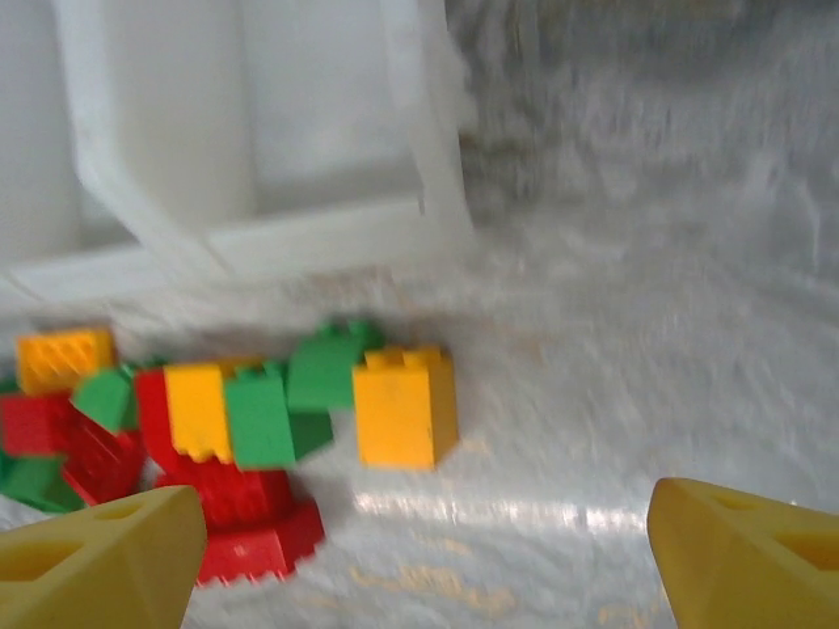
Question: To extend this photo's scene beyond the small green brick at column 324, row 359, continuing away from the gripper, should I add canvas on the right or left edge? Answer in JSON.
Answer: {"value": "left"}

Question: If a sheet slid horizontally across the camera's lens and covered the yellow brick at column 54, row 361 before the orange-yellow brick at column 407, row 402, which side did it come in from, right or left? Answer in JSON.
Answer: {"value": "left"}

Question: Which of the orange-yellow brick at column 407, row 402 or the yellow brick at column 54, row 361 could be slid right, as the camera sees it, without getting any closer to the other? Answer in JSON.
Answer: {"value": "the orange-yellow brick"}

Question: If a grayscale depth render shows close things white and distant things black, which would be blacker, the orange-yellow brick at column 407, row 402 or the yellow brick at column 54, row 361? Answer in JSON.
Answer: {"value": "the yellow brick"}

